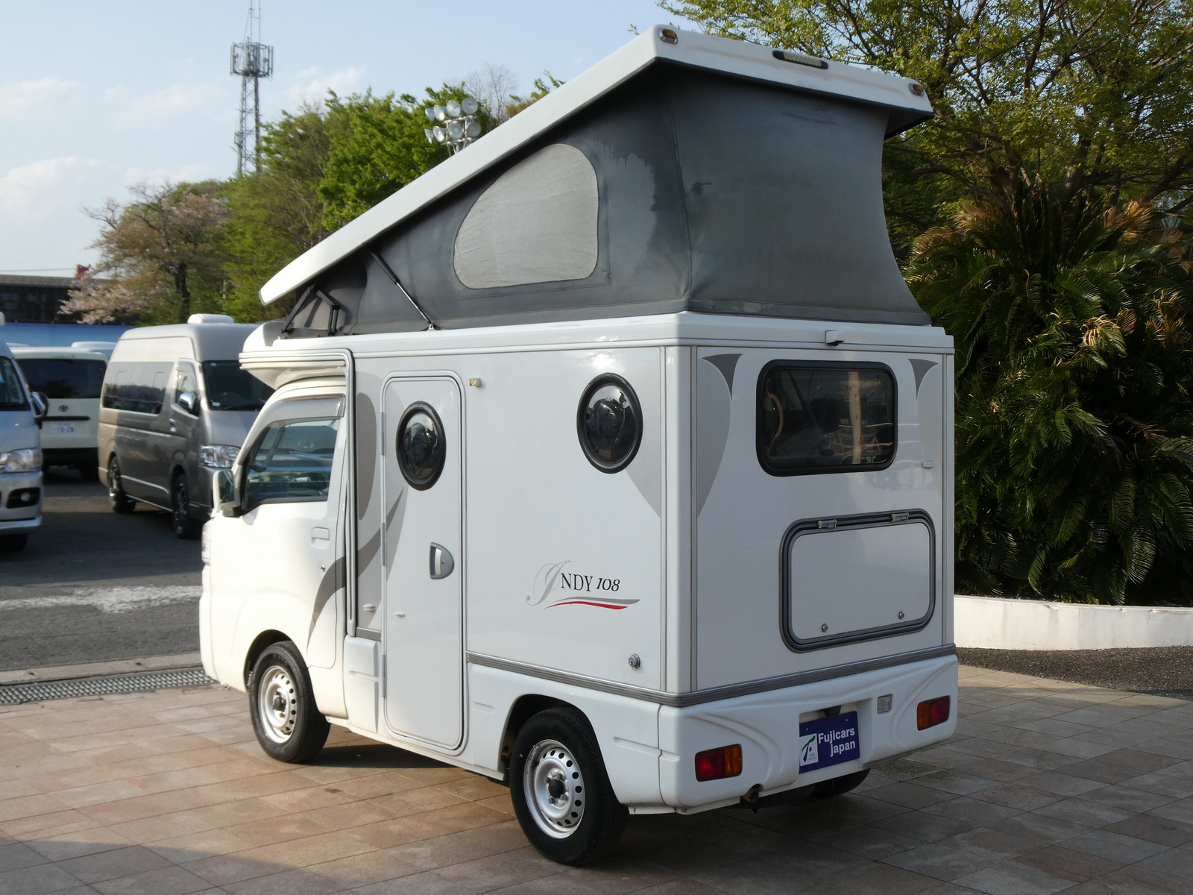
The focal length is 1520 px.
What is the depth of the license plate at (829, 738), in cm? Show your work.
Opposite edges: (855, 711), (800, 772)
Real span ~ 28.2 cm
Span in the image = sqrt((855 - 800)**2 + (772 - 711)**2) = 82 px
Distance = focal length * real span / span in the image = 1520 * 28.2 / 82 = 522.7 cm
